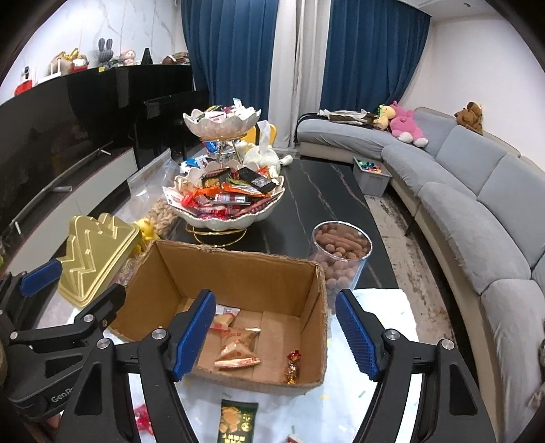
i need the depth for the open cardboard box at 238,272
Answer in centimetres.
27.3 centimetres.
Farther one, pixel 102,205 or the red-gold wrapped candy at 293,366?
Pixel 102,205.
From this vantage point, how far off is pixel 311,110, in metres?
2.113 metres.
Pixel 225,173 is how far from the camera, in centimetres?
51.4 centimetres.
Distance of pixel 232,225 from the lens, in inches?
15.9 inches.
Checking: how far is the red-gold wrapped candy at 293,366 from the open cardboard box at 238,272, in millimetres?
160 millimetres.
